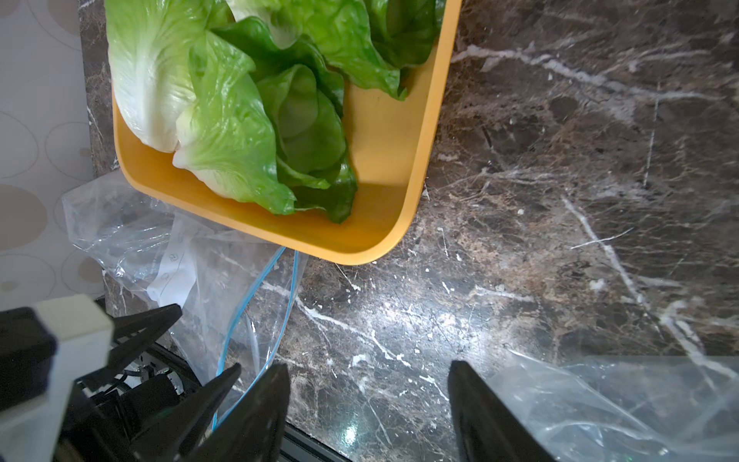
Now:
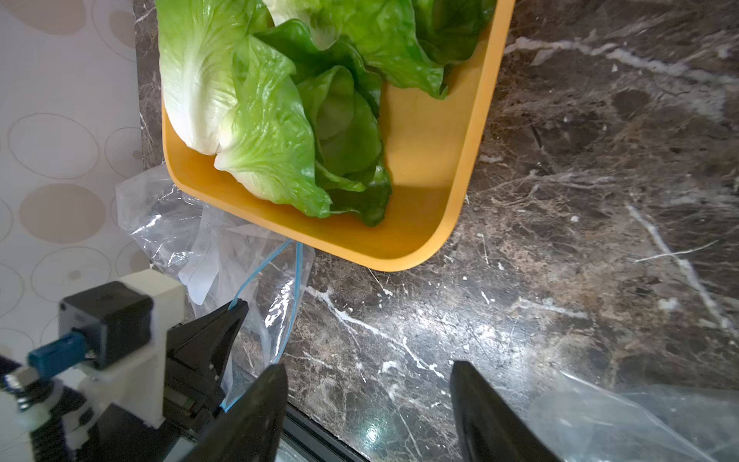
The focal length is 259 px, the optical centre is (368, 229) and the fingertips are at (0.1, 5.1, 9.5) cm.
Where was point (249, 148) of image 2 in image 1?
[209, 145]
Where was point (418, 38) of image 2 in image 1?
[373, 41]
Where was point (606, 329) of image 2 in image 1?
[548, 310]
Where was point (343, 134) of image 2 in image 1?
[307, 132]
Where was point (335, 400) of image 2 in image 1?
[306, 399]
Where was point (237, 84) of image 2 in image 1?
[195, 79]
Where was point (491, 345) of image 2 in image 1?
[452, 332]
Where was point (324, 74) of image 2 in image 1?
[285, 72]
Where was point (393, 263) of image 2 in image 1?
[357, 257]
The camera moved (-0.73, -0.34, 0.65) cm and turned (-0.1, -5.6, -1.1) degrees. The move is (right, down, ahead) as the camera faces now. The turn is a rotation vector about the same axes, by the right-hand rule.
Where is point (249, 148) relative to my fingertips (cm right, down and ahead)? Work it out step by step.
Same point in image 1: (209, 145)
Lens distortion: small
With the camera's turn undone = (209, 145) rotated by (0.1, 5.6, 1.1) degrees = (243, 146)
Shift in x = 243 - 249 = -6 px, too small to triangulate
Depth by eye ≈ 19.3 cm
Right of the camera ≈ -8.9 cm
Down from the camera ≈ -5.6 cm
Offset = (right, down, depth) - fingertips = (-8.9, -5.6, 19.3) - (0.1, 5.1, 9.5) = (-9.0, -10.7, 9.8) cm
Would the fingertips close on that exact spot? no
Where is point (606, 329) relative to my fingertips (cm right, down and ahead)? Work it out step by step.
Same point in image 1: (548, 310)
Lens distortion: small
With the camera's turn undone = (548, 310) rotated by (0.1, 5.6, 1.1) degrees = (587, 320)
Shift in x = 587 - 606 = -19 px
Pixels from centre = 587 - 368 = 219 px
Depth = (focal length × move right - pixels from centre × move ahead) / shift = (259 × (-0.73) - 219 × 0.65) / (-19) = (-189.07 - 142.35) / (-19) = -331.42 / (-19) = 17.4 cm
Right of the camera ≈ 16.1 cm
Down from the camera ≈ 6.3 cm
Offset = (right, down, depth) - fingertips = (16.1, 6.3, 17.4) - (0.1, 5.1, 9.5) = (16.0, 1.2, 7.9) cm
Would the fingertips close on that exact spot? no
